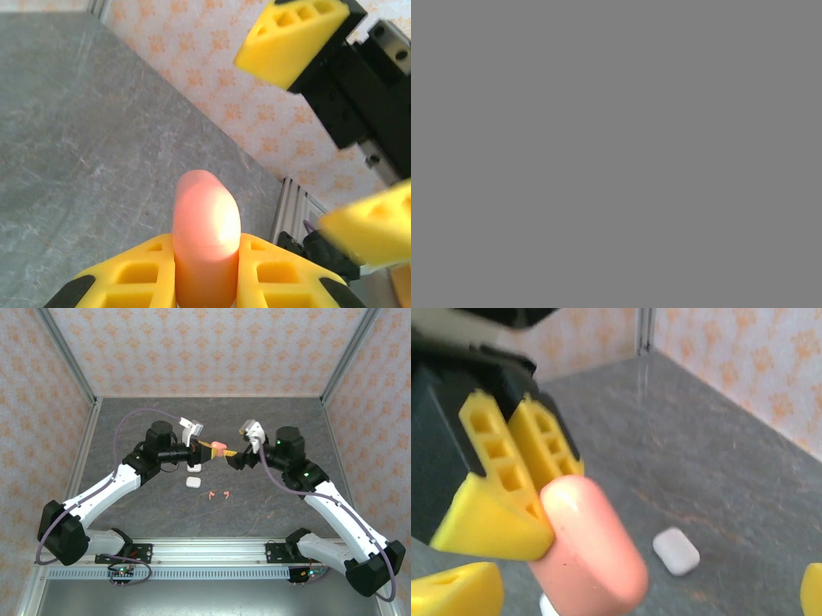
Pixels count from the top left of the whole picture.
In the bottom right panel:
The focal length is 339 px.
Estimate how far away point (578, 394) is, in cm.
69.9
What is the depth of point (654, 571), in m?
0.421
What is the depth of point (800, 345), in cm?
58.1
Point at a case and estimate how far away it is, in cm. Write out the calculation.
Position in the image: (591, 550)
Edges: (536, 577), (623, 527)
Size in the image = √((623 − 536)² + (577 − 527)²) = 100 px
True size ≈ 4.0 cm
Distance = focal length × true size / size in the image = 339 × 4.0 / 100 = 13.6 cm
